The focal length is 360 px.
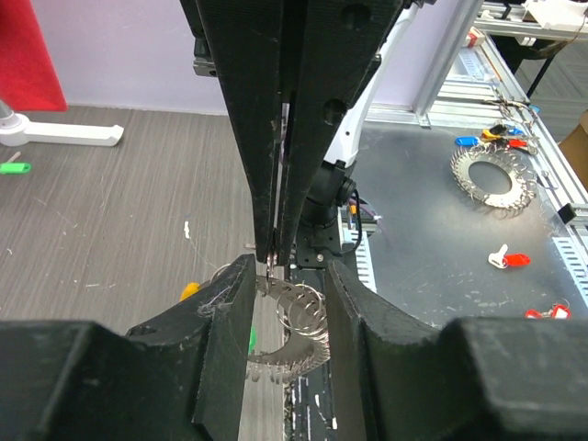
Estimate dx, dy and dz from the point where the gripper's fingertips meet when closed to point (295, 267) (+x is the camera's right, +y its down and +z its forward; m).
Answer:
(0.004, 0.052, 0.392)

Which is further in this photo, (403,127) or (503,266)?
(403,127)

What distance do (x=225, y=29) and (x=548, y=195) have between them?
30.67 inches

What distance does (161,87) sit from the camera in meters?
0.71

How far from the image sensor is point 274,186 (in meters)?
0.14

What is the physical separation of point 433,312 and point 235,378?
0.48 metres

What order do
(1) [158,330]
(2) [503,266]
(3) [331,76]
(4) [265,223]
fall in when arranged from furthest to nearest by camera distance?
(2) [503,266] → (4) [265,223] → (3) [331,76] → (1) [158,330]

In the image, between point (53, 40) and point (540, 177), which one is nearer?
point (53, 40)

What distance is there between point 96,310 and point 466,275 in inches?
21.31

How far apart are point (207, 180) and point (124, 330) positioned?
272 millimetres

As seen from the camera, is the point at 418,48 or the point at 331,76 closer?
the point at 331,76

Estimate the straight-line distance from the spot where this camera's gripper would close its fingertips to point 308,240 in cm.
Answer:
41.1

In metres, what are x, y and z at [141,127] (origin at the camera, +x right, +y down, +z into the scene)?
(-0.289, -0.179, 0.677)

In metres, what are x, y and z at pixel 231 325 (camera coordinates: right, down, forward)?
(-0.017, 0.028, 0.096)

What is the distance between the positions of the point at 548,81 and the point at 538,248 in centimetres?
257.8

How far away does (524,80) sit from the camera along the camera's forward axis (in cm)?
190.5

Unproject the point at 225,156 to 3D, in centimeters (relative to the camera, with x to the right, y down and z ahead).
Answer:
(-12.5, -11.9, 65.7)

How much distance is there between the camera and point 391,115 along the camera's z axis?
77.4 centimetres

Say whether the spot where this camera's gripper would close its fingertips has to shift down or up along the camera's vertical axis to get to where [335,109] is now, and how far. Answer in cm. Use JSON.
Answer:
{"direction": "up", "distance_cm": 5.3}

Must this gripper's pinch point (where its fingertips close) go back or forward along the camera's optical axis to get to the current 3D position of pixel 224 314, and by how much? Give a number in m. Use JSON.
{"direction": "back", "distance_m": 0.061}

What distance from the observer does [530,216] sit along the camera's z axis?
0.65 m

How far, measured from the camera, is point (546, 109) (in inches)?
90.92

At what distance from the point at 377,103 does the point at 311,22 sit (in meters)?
0.74

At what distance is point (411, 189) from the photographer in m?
0.66

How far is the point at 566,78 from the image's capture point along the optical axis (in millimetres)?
2577

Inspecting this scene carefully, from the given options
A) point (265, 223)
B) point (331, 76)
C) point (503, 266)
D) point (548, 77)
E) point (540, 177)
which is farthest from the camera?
point (548, 77)

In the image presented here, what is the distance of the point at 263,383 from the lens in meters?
0.44
